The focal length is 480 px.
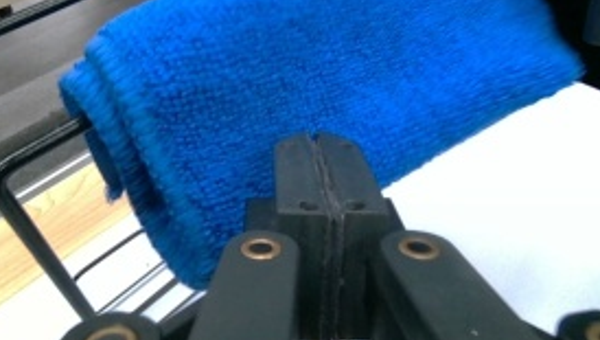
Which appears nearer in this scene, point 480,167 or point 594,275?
point 594,275

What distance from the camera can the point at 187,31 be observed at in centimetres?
10.6

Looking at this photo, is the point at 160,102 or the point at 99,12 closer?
the point at 160,102

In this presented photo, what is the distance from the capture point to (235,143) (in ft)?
0.360

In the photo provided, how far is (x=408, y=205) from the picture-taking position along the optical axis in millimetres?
425

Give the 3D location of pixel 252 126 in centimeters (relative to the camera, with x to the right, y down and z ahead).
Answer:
(-1.1, -1.0, 11.1)

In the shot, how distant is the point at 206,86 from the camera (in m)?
0.109

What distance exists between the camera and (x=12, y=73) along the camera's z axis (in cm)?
150.4

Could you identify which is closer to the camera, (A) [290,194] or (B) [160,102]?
(A) [290,194]

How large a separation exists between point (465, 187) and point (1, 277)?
15.99 inches

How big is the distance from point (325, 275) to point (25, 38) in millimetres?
1925

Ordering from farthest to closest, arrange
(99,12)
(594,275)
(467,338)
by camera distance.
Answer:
(99,12) → (594,275) → (467,338)

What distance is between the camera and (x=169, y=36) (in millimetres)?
104

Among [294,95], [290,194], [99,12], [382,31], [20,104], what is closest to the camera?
[290,194]

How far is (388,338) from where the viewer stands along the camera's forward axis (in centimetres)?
7.5

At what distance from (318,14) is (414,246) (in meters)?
0.085

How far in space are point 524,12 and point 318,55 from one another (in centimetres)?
8.1

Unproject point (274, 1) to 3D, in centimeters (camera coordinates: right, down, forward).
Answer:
(-0.7, -4.5, 12.4)

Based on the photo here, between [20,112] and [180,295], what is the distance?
4.282ft

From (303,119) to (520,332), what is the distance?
0.074m

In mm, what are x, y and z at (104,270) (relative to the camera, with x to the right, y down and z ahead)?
(-154, 79, 366)

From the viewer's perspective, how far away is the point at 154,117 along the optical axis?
11.8 cm

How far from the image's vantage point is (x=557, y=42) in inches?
6.51
